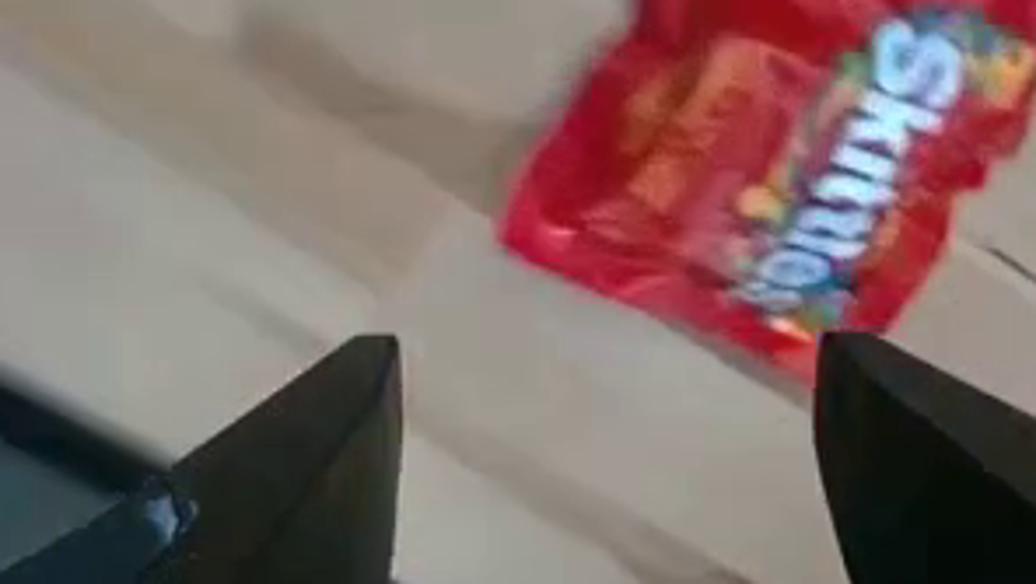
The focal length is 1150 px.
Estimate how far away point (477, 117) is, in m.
0.196
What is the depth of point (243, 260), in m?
0.220
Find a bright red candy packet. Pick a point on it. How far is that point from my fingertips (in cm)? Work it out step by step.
Where the fingertips would meet: pixel (642, 398), depth ≈ 10.9 cm
Bright red candy packet: pixel (803, 103), depth ≈ 17.7 cm
Forward = object depth - fingertip depth = 17.7 - 10.9 = 6.8 cm
Right of the fingertips ≈ 3.2 cm
Down from the fingertips ≈ -3.4 cm
Total distance = sqrt(forward^2 + right^2 + down^2) = sqrt(6.8^2 + 3.2^2 + (-3.4)^2) = 8.2 cm
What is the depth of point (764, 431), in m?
0.227
